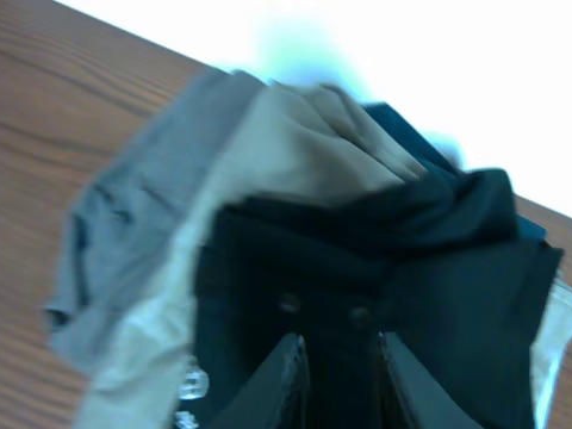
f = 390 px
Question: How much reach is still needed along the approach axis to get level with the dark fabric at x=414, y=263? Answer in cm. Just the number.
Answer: 12.0

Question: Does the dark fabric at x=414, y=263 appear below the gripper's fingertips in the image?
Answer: no

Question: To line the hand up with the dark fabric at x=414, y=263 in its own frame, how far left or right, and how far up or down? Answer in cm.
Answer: 4.3 right / 5.3 down

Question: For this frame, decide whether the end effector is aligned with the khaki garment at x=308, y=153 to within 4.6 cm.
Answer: yes

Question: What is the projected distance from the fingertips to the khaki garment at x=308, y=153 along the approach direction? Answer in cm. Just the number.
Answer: 17.4

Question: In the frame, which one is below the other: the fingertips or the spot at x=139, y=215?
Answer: the fingertips

